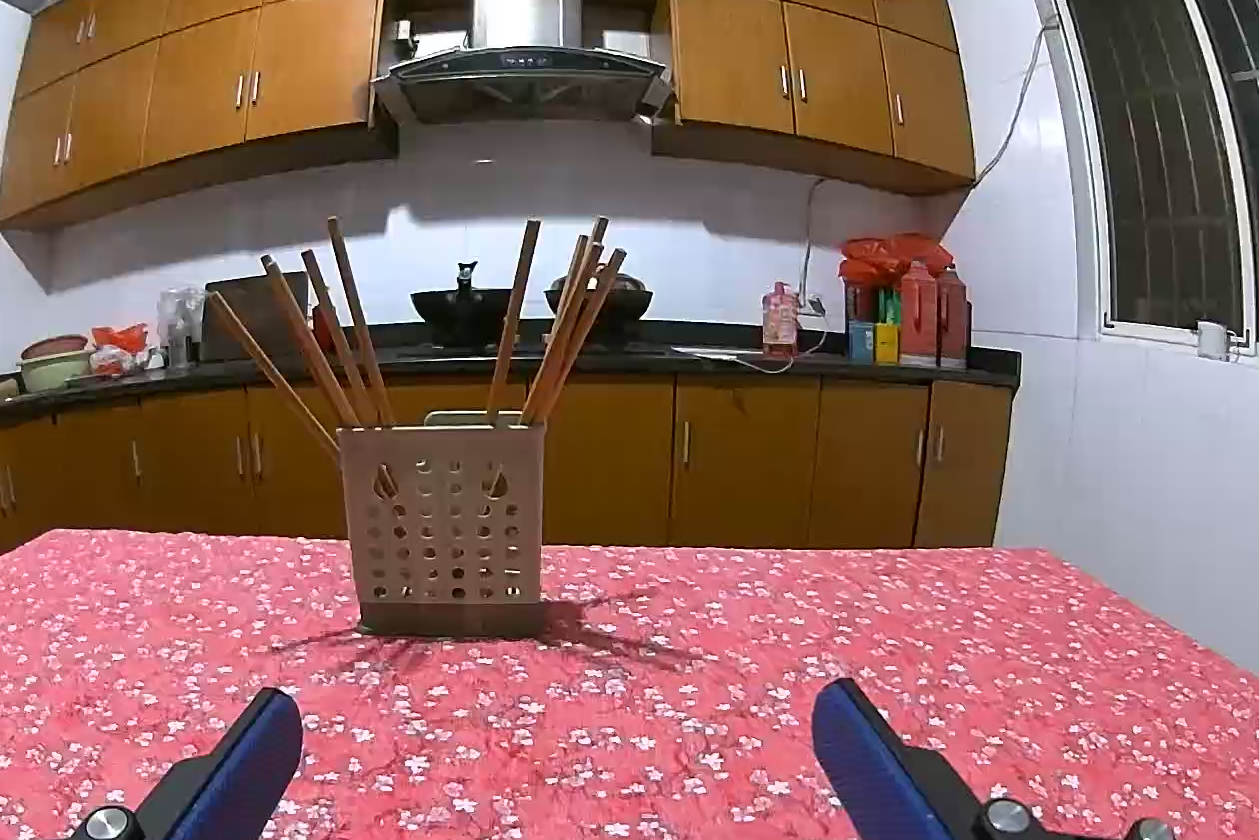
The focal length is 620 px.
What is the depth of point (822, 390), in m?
1.542
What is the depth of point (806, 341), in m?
2.048
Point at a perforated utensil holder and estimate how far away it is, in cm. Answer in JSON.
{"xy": [440, 505], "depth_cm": 38.4}
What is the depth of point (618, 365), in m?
1.509
